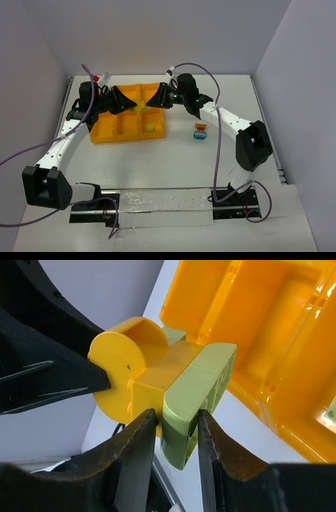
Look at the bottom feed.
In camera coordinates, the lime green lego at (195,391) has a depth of 14 centimetres.
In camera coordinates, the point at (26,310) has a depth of 22 centimetres.
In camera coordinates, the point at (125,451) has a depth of 9 centimetres.
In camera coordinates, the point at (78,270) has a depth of 59 centimetres.
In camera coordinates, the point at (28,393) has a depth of 20 centimetres.
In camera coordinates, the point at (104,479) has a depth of 6 centimetres.
